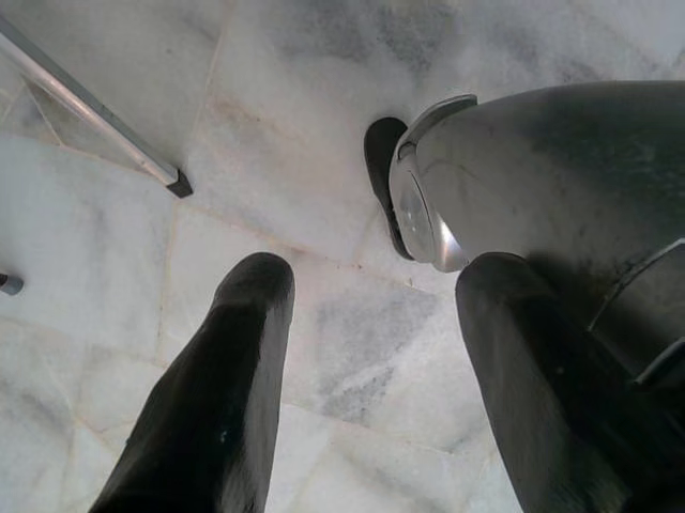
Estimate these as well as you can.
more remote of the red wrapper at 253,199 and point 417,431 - not found
depth of point 329,89 - 549 millimeters
camera-to-point 79,174 distance - 581 millimeters
camera-to-marble floor at 269,107 distance - 557 millimeters
